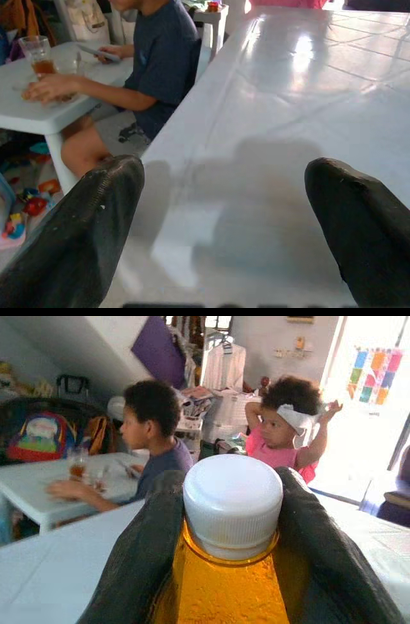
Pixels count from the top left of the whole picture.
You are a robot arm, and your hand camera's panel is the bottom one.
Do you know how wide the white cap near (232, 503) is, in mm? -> 25 mm
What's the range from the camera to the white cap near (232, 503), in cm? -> 6.3 cm
